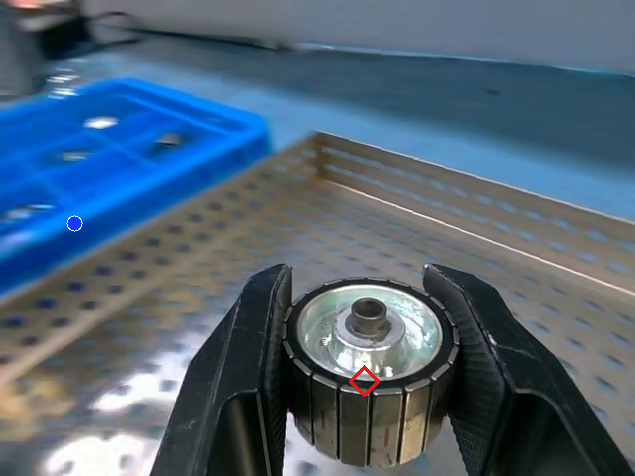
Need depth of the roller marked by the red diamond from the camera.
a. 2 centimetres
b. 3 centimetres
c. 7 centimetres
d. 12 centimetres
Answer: c
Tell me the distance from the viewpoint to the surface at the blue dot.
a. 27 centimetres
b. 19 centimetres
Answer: b
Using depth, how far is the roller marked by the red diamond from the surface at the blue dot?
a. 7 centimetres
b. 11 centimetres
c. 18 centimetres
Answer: c
